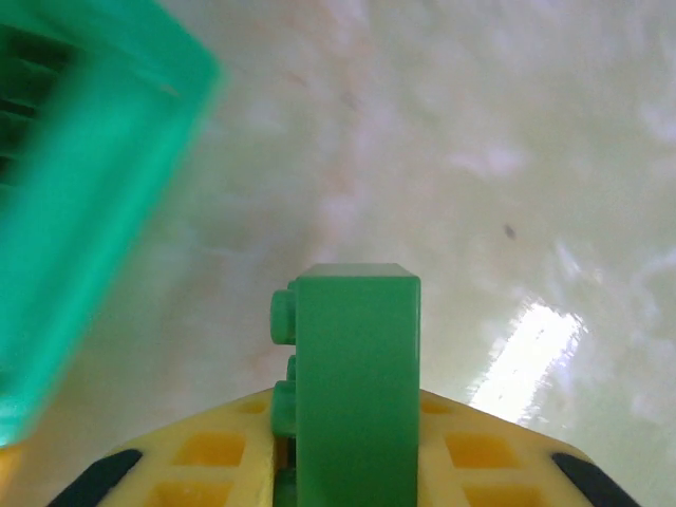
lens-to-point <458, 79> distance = 15 cm
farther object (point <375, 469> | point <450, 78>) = Point <450, 78>
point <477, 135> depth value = 14 cm
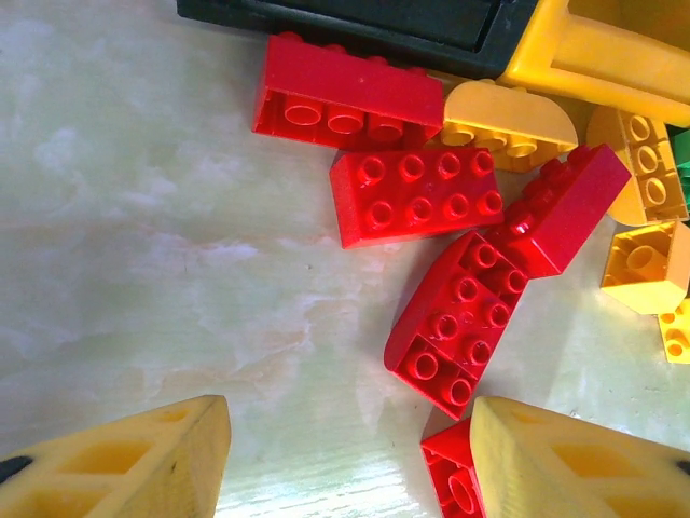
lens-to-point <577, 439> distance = 7 cm
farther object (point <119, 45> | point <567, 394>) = Point <567, 394>
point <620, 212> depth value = 20 cm
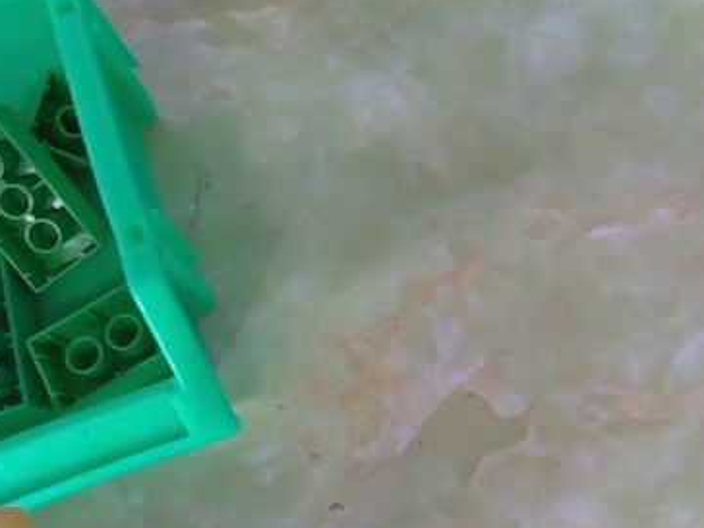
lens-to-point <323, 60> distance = 33 cm
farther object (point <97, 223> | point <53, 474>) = Point <97, 223>
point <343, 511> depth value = 27 cm
